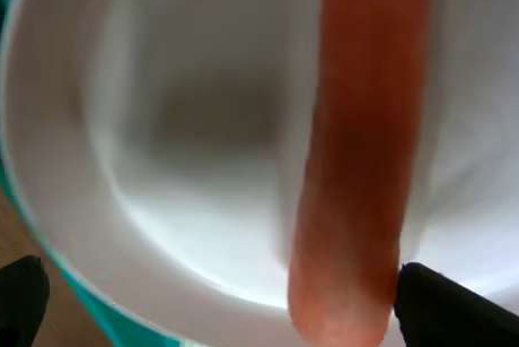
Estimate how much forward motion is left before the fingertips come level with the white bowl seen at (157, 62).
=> about 17 mm
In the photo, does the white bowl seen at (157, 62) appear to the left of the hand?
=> yes
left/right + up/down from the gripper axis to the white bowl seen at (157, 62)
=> left 15 mm, up 52 mm
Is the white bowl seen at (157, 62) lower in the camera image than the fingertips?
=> no
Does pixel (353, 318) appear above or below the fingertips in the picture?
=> below
